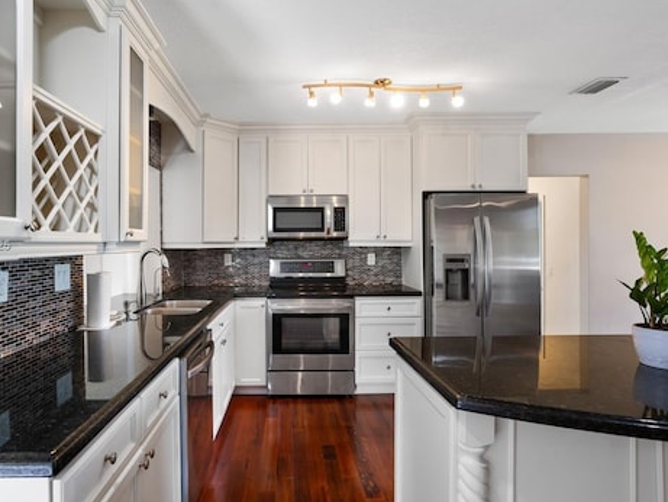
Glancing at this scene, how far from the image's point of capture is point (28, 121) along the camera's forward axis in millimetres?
999

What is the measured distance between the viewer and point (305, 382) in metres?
3.46

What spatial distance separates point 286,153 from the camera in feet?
12.2

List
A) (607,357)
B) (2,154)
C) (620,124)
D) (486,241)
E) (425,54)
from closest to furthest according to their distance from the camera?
(2,154) < (607,357) < (425,54) < (486,241) < (620,124)

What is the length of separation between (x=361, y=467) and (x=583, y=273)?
3.27m

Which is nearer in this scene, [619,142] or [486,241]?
[486,241]

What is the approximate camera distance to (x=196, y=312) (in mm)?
2489

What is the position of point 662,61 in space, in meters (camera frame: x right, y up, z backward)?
(1.97, 1.15, -2.71)

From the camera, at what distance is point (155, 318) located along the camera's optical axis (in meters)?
2.13

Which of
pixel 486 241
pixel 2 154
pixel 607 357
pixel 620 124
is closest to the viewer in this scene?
pixel 2 154

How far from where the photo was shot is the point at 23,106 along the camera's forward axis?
980 mm

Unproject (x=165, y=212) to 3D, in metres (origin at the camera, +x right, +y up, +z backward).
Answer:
(-1.50, 0.34, -3.45)

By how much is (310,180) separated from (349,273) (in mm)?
1002

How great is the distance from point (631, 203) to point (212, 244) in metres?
4.20

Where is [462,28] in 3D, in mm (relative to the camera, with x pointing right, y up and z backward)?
(634, 1122, -2127)

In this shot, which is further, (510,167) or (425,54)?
(510,167)

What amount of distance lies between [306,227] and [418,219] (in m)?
1.00

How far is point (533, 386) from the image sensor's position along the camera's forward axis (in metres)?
1.27

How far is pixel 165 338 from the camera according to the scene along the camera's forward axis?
172 cm

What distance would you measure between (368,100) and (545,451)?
88.0 inches

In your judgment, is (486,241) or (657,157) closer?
(486,241)

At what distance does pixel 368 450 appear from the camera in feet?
8.63

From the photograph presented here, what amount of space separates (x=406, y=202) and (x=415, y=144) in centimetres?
53
